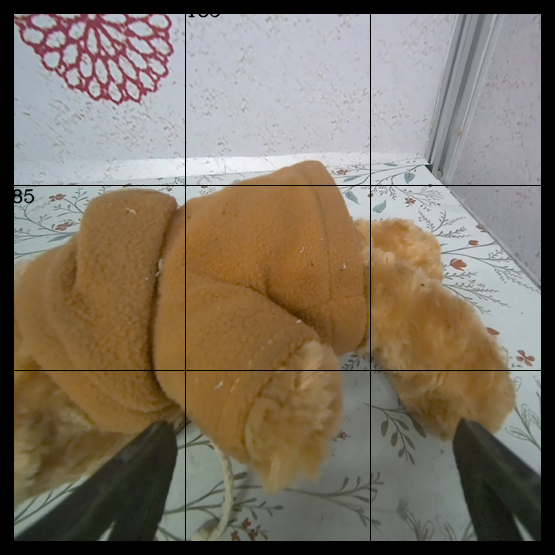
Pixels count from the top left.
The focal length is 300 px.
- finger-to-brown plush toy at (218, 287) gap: 2.5 in.
